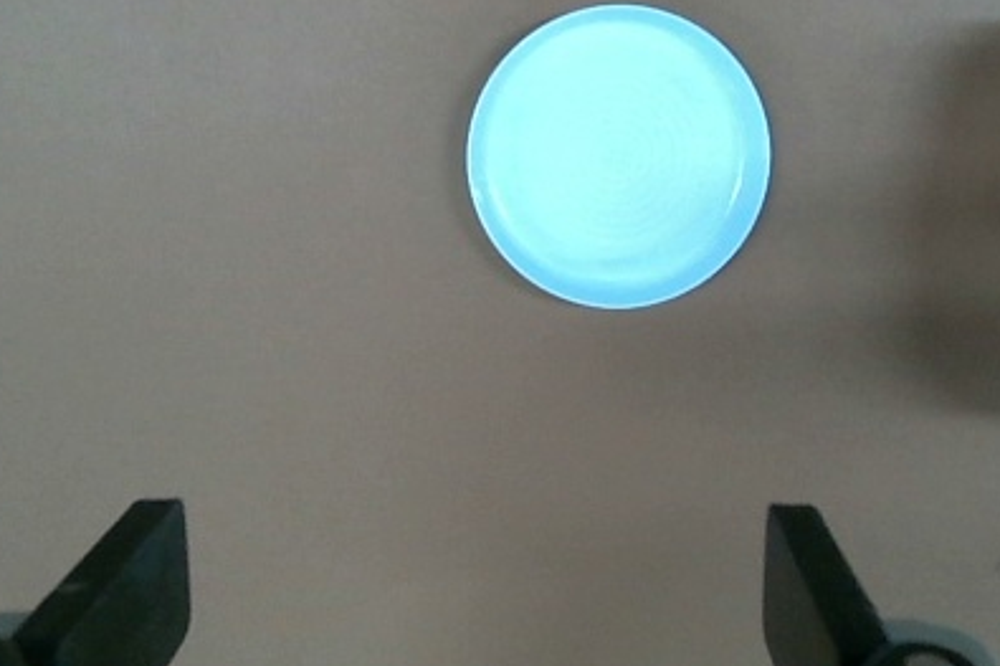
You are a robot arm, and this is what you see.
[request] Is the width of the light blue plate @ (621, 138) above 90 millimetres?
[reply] yes
